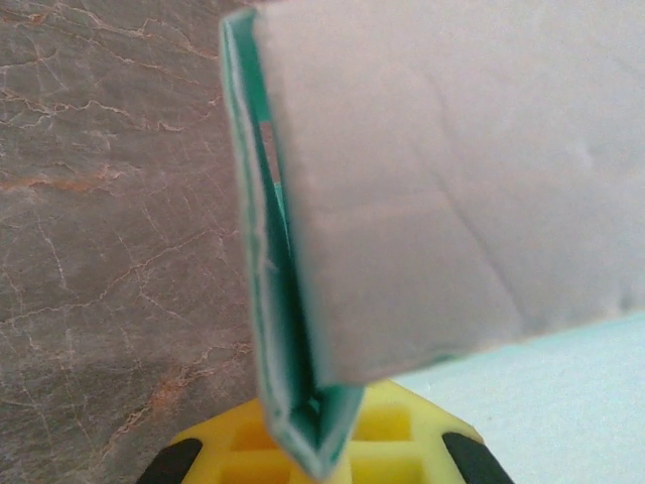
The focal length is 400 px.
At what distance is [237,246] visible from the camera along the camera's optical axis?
0.742 ft

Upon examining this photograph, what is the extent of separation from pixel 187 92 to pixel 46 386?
0.584 ft

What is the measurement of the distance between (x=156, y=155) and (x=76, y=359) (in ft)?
0.358

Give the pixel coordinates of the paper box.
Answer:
[423, 202]

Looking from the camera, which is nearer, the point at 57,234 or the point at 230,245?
the point at 57,234

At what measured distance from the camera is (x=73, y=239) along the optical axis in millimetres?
164

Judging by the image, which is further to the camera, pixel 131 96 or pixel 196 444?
pixel 131 96

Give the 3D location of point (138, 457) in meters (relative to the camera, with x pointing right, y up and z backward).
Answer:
(-0.069, -0.083, -0.152)

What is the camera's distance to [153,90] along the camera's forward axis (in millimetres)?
225

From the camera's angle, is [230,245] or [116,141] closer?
[116,141]

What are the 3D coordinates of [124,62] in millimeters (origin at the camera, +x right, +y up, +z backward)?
(-107, 100, -217)

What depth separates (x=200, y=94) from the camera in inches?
9.83

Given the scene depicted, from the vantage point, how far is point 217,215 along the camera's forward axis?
22.4 cm

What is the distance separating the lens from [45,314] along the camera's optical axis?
0.148 meters

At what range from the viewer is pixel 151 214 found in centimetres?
19.5

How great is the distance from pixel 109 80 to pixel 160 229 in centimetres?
8.5

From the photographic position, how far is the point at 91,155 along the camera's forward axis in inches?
7.24
